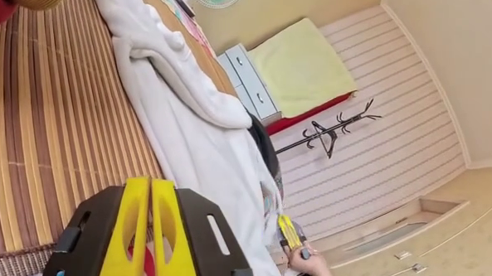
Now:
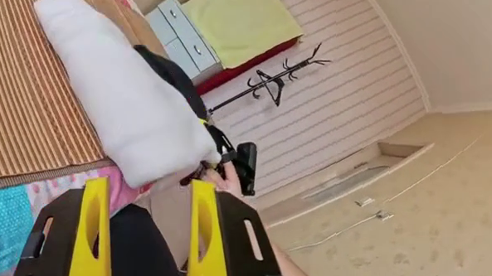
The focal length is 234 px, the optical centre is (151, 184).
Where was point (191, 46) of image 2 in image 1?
[254, 93]
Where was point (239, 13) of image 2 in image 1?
[300, 65]
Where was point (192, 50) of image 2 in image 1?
[254, 97]
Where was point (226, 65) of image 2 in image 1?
[284, 114]
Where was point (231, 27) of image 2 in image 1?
[292, 78]
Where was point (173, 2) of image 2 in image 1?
[240, 49]
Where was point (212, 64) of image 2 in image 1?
[273, 113]
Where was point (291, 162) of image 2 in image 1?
[337, 213]
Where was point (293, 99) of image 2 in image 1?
[344, 152]
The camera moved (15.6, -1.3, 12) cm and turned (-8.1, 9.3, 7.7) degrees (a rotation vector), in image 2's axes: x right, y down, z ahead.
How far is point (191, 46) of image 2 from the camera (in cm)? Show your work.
In image 1: (254, 93)
Lens distortion: too large to triangulate
Depth ~ 187.0 cm
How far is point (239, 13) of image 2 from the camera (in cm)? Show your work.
In image 1: (300, 65)
Lens distortion: too large to triangulate
Depth ~ 174.3 cm
